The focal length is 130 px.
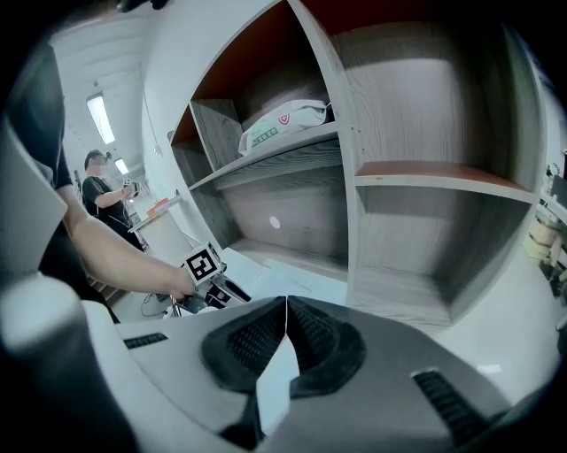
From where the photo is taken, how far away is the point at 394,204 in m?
0.23

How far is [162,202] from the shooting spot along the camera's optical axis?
1075mm

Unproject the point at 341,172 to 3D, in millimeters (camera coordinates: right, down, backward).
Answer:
(122, -124, -264)

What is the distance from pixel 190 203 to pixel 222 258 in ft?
2.78

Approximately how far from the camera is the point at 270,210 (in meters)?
0.47

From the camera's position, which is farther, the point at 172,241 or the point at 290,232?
the point at 172,241

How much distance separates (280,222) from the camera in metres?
0.48

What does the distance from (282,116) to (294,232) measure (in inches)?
13.71

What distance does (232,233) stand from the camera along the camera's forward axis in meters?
0.69

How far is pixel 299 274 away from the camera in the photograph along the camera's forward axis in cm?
33.8

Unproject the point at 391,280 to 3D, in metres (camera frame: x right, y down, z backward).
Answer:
(0.283, 0.138, -0.289)

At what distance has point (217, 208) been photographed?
608 mm

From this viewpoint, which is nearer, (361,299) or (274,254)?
(361,299)

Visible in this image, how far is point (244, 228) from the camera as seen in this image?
2.161ft

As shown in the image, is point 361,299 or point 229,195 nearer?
point 361,299

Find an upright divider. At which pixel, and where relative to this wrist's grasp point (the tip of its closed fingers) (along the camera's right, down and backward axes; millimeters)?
[354, 177], offset (89, -114, -35)

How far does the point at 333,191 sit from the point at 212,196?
21.31 inches
